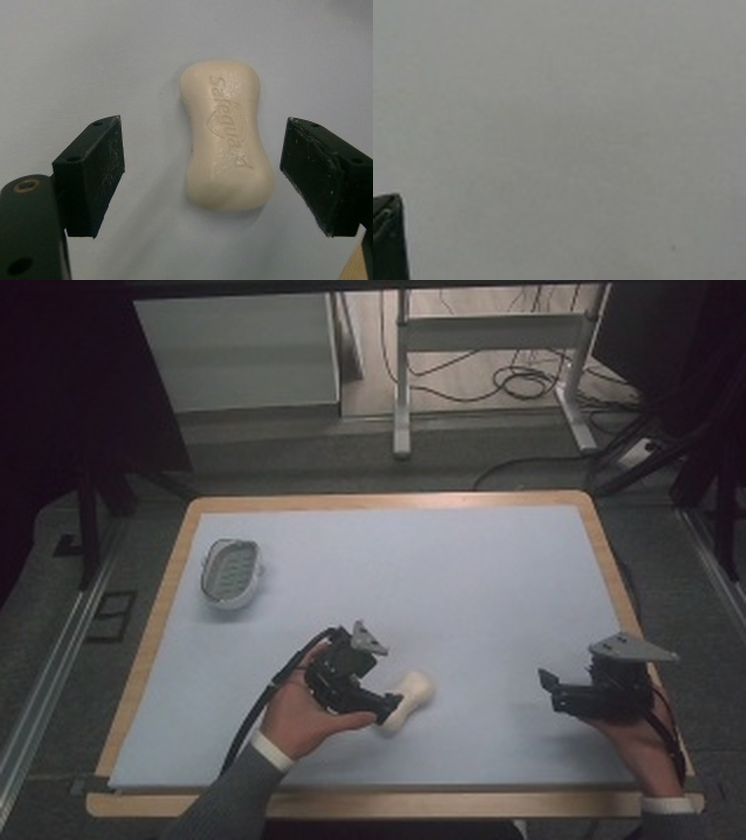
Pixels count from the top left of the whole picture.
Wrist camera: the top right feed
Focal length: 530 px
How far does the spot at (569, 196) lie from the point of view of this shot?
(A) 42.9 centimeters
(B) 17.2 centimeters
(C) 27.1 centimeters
(B)
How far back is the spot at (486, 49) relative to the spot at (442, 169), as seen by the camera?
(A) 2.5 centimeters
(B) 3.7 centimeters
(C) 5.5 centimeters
(B)
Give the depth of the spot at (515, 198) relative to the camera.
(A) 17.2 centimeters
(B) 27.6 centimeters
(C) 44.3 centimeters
(A)
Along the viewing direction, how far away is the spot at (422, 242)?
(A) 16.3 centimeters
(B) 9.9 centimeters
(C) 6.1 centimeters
(A)
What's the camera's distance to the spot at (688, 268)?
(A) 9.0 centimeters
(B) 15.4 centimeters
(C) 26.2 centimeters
(B)
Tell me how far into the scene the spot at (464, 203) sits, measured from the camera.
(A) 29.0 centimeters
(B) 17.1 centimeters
(B)
